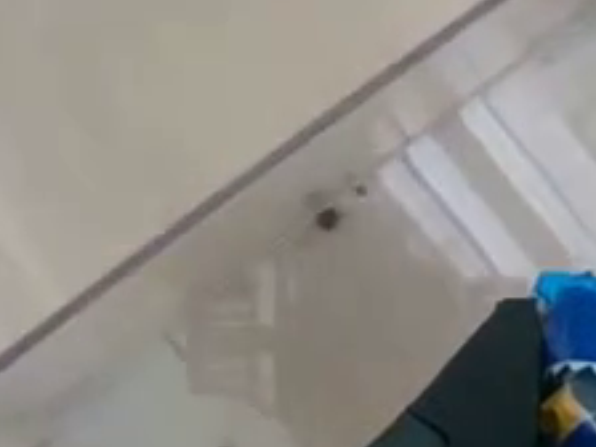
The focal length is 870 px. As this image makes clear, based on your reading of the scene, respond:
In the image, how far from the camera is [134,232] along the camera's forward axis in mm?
240

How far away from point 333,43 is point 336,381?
0.092 meters

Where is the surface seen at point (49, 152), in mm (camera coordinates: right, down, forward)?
(-62, -19, 242)

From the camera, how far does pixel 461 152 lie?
23.5 cm

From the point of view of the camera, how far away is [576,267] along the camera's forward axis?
233mm

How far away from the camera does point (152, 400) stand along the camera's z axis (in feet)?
0.783

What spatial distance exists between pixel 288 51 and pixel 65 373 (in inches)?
4.02

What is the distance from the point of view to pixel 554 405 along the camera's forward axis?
81mm

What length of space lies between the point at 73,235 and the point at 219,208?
3.8 centimetres

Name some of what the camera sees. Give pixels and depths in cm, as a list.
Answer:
- blue-wrapped granola bar [592, 421]: 7.9 cm

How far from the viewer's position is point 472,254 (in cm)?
23.4

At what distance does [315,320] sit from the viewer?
0.776 ft

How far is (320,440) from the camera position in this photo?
236 mm

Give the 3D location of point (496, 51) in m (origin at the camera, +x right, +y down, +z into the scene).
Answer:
(0.056, -0.048, 0.236)

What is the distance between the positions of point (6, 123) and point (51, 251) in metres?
0.035
